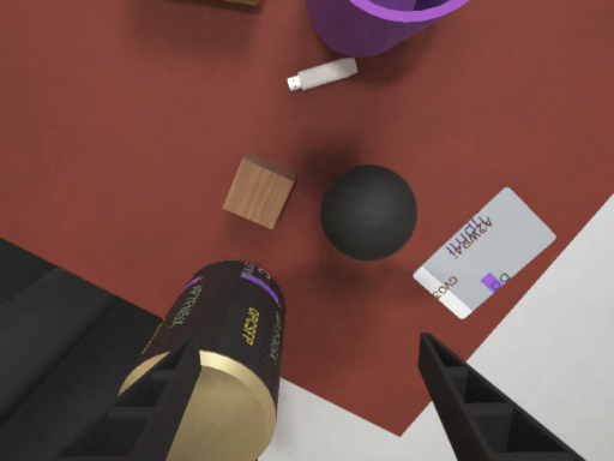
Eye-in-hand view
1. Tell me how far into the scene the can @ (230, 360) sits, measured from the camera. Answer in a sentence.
In this image, the depth of the can @ (230, 360) is roughly 173 millimeters.
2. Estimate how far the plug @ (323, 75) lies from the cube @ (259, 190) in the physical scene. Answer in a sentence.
The 3D distance between the cube @ (259, 190) and the plug @ (323, 75) comes to 76 millimeters.
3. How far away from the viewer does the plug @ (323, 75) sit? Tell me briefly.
The camera is separated from the plug @ (323, 75) by 228 millimeters.
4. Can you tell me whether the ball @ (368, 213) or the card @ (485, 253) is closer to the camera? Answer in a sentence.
When the ball @ (368, 213) and the card @ (485, 253) are compared by distance to the camera, the closer is the ball.
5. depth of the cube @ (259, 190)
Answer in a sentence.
From where the picture was taken, the cube @ (259, 190) is about 225 millimeters away.
